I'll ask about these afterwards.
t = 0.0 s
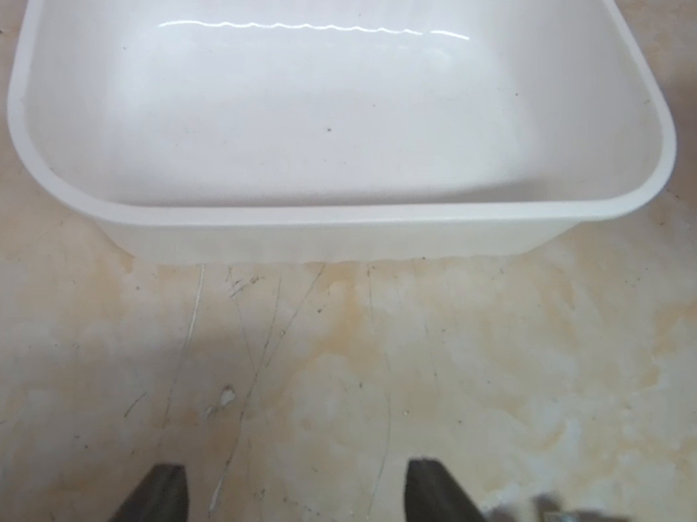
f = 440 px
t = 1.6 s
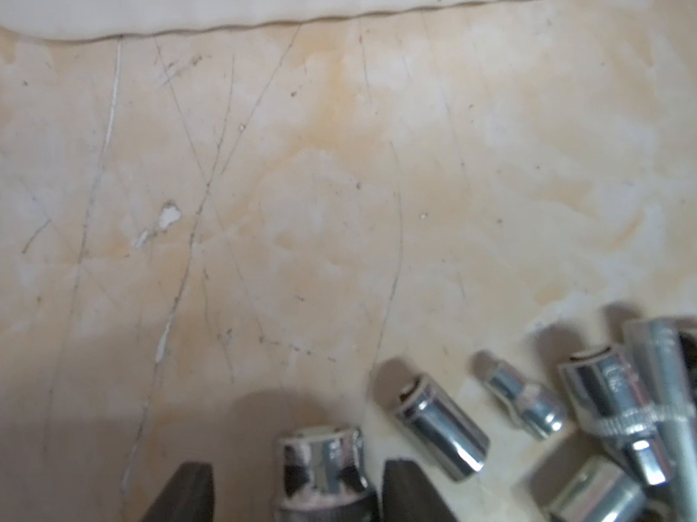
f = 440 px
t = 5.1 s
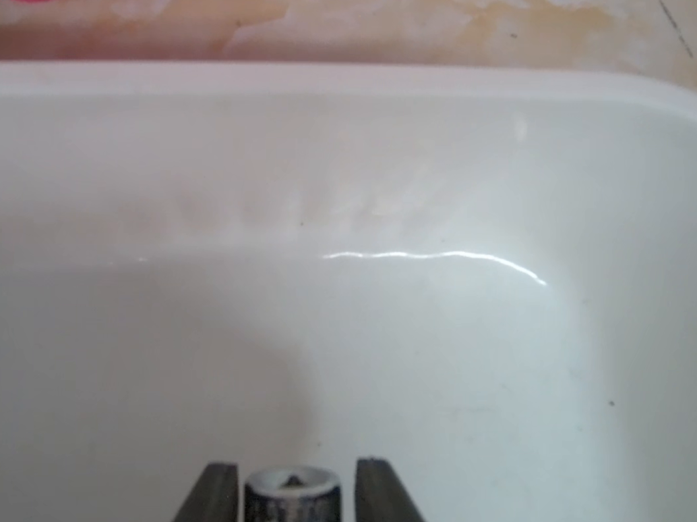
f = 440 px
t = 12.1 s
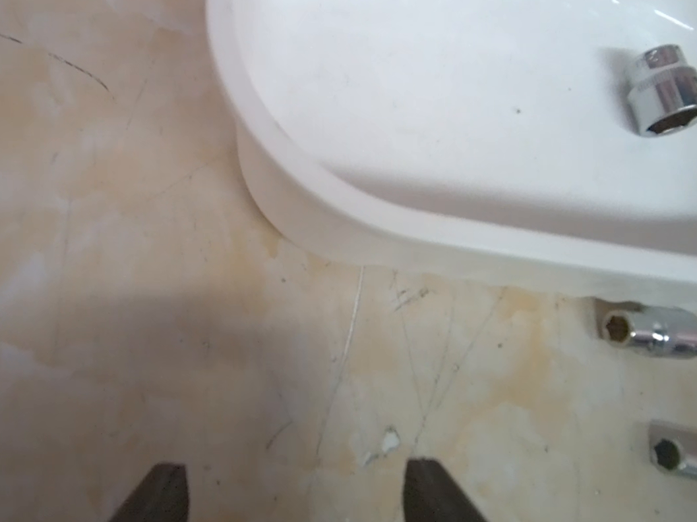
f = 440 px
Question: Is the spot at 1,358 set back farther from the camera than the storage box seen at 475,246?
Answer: Yes

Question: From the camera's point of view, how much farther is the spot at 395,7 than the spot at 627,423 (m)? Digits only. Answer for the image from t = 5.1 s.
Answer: 0.023

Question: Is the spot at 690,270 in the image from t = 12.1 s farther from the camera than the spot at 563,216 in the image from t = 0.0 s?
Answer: No

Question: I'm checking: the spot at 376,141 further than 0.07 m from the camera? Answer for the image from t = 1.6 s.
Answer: Yes

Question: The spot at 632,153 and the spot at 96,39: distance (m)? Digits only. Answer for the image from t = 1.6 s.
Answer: 0.169

